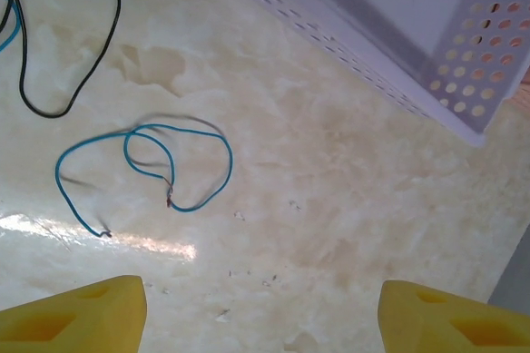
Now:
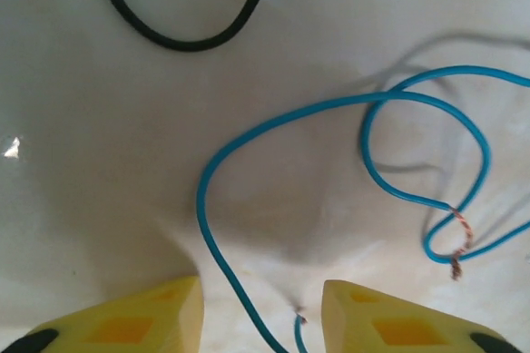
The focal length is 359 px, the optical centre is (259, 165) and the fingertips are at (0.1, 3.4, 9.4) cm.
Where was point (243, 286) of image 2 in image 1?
[78, 212]
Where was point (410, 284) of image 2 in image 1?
[169, 223]
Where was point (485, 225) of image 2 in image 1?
[201, 193]
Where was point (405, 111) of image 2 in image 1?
[141, 140]
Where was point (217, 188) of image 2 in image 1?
[64, 167]
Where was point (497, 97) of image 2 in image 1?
[183, 137]
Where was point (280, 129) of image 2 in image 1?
[88, 145]
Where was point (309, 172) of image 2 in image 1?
[103, 163]
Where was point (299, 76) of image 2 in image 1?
[94, 126]
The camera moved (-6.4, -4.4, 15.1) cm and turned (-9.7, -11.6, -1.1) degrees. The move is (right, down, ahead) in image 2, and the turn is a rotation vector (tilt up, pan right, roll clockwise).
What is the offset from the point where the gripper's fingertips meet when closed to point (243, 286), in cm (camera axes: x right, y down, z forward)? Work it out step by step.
Match in image 1: (78, 212)
Lens distortion: small
Corrected for the turn = (78, 212) rotated by (9.7, 11.6, 1.1) degrees = (163, 147)
Shift in y = 147 - 286 = -139 px
Pixels from centre = 147 - 165 = -18 px
Depth = (focal length · move down - pixels from centre · move ahead) / shift = (359 · (-4.4) - (-18) · 15.1) / (-139) = (-1579.6 - (-271.8)) / (-139) = -1307.8 / (-139) = 9.4 cm
Right of the camera = (x - centre x) · depth / focal length = (243 - 259) · 9.4 / 359 = -0.4 cm
Down from the camera = (y - centre y) · depth / focal length = (286 - 165) · 9.4 / 359 = 3.2 cm
Offset = (right, down, depth) - fingertips = (-0.4, 3.2, 9.4) - (0.1, 3.4, 9.4) = (-0.5, -0.2, 0.0) cm
Between the fingers? yes
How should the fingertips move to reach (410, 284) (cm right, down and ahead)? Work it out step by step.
Match in image 1: (169, 223)
Lens distortion: small
Corrected for the turn = (169, 223) rotated by (9.7, 11.6, 1.1) degrees = (244, 160)
Shift in x = 244 - 410 = -166 px
Pixels from centre = 244 - 259 = -15 px
Depth = (focal length · move right - pixels from centre · move ahead) / shift = (359 · (-6.4) - (-15) · 15.1) / (-166) = (-2297.6 - (-226.5)) / (-166) = -2071.1 / (-166) = 12.5 cm
Right of the camera = (x - centre x) · depth / focal length = (410 - 259) · 12.5 / 359 = 5.3 cm
Down from the camera = (y - centre y) · depth / focal length = (284 - 165) · 12.5 / 359 = 4.1 cm
Offset = (right, down, depth) - fingertips = (5.3, 4.1, 12.5) - (0.1, 3.4, 9.4) = (5.2, 0.7, 3.1) cm
Between the fingers? no
